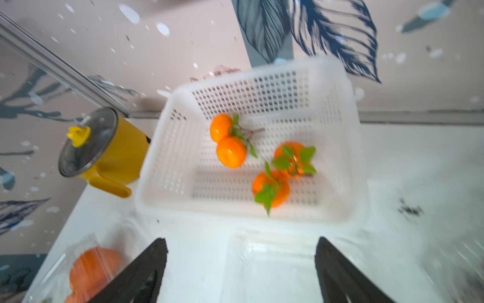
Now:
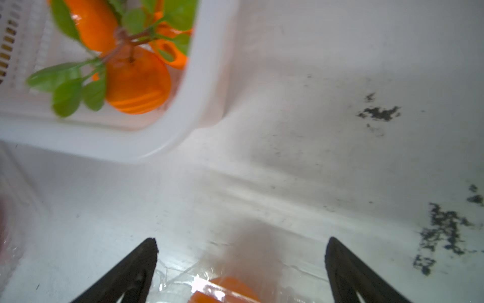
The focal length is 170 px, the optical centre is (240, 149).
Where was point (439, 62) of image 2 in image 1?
[435, 183]
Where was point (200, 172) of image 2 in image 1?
[298, 245]
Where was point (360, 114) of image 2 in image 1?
[398, 210]
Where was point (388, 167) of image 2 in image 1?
[426, 244]
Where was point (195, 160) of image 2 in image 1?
[294, 236]
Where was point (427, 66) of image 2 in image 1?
[429, 185]
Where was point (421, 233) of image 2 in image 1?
[462, 290]
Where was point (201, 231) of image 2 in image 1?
[306, 290]
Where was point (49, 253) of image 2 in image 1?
out of view
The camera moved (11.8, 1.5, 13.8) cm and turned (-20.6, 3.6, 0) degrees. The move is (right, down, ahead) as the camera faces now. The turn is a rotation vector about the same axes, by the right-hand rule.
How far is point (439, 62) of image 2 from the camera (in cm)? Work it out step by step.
Same point in image 1: (435, 183)
Lens distortion: small, but non-square pixels can throw off triangulation
Estimated depth ~ 13.2 cm
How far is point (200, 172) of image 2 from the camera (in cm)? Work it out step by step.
Same point in image 1: (298, 245)
Lens distortion: small, but non-square pixels can throw off triangulation
Estimated depth ~ 17.7 cm
